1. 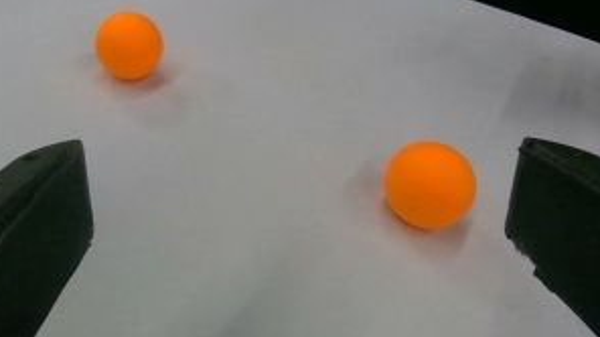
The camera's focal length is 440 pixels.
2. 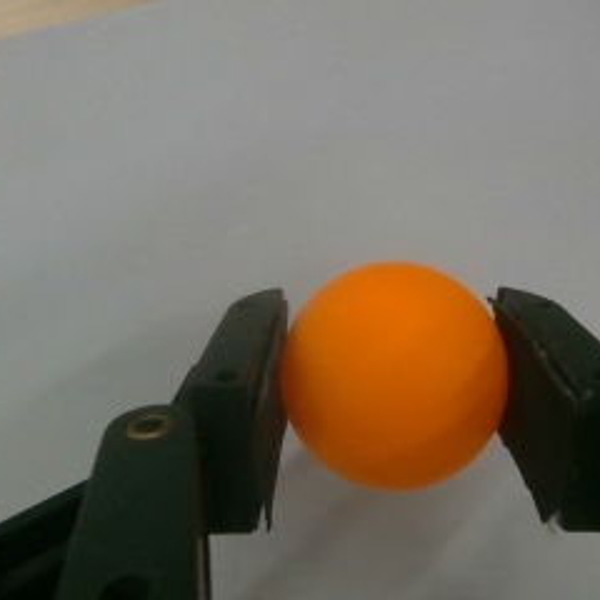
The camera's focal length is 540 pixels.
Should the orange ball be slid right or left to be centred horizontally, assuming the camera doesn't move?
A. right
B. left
B
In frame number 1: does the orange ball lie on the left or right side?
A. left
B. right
B
